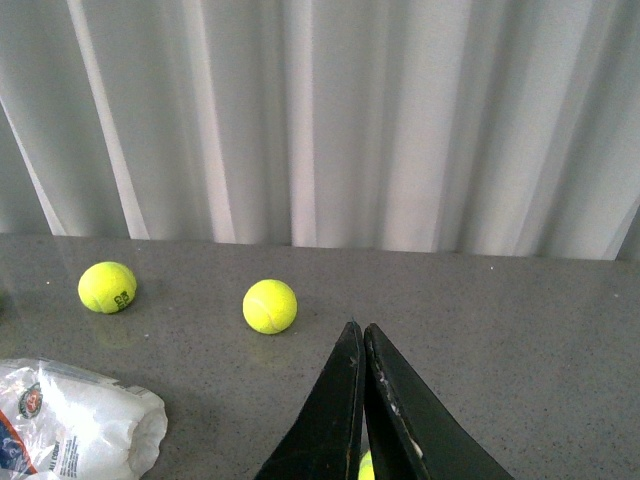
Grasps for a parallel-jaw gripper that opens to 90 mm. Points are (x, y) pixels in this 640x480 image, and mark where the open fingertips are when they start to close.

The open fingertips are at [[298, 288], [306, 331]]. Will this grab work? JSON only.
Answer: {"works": false, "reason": "slips"}

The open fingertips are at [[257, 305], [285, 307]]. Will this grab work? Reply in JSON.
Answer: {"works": false, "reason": "too_narrow"}

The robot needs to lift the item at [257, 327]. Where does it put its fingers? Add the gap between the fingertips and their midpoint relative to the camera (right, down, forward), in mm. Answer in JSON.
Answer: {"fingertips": [[234, 308], [306, 309]], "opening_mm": 89, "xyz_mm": [-62, 80, 495]}

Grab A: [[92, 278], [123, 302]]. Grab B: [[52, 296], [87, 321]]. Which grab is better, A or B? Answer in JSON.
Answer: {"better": "A", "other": "misses"}

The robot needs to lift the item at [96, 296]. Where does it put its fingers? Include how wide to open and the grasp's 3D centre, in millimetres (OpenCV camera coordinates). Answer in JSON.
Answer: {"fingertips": [[75, 300], [138, 275]], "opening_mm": 82, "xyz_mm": [-286, 58, 535]}

